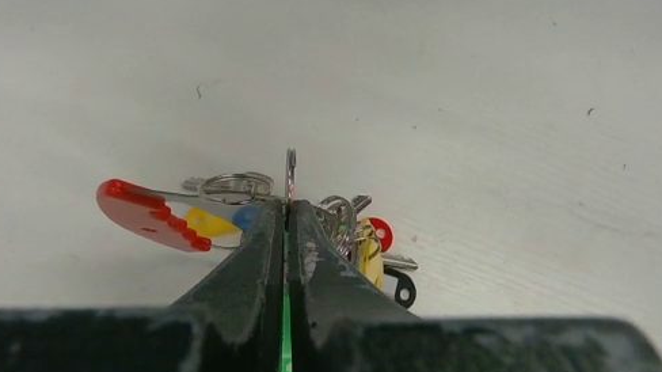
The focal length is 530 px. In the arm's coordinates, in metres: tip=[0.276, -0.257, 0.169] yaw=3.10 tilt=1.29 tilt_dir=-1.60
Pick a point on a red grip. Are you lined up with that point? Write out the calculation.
Red grip: at (144, 211)
Spot straight below the gripper: (297, 287)
Gap right in the picture ≈ -0.053 m
Gap up in the picture ≈ 0.011 m
Picture right, in the arm's axes = (cos(yaw), sin(yaw)) = (cos(3.10), sin(3.10)) = (-0.999, 0.042)
Picture up, in the arm's axes = (-sin(yaw), cos(yaw)) = (-0.042, -0.999)
Move = gap right × picture right + gap up × picture up = -0.053 × (-0.999, 0.042) + 0.011 × (-0.042, -0.999) = (0.052, -0.013) m
Target = tip + move = (0.276, -0.257) + (0.052, -0.013) = (0.328, -0.270) m
Distance to move = √(0.052² + (-0.013)²) = 0.054 m
Lined up (within 0.02 m)? 0.054 ≥ 0.02, so no
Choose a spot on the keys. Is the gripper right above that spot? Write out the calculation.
Keys: at (366, 231)
Spot straight below the gripper: (297, 287)
Gap right in the picture ≈ 0.039 m
Gap up in the picture ≈ 0.029 m
Picture right, in the arm's axes = (cos(yaw), sin(yaw)) = (cos(3.10), sin(3.10)) = (-0.999, 0.042)
Picture up, in the arm's axes = (-sin(yaw), cos(yaw)) = (-0.042, -0.999)
Move = gap right × picture right + gap up × picture up = 0.039 × (-0.999, 0.042) + 0.029 × (-0.042, -0.999) = (-0.040, -0.027) m
Target = tip + move = (0.276, -0.257) + (-0.040, -0.027) = (0.236, -0.284) m
Distance to move = √((-0.040)² + (-0.027)²) = 0.048 m
Lined up (within 0.02 m)? 0.048 ≥ 0.02, so no
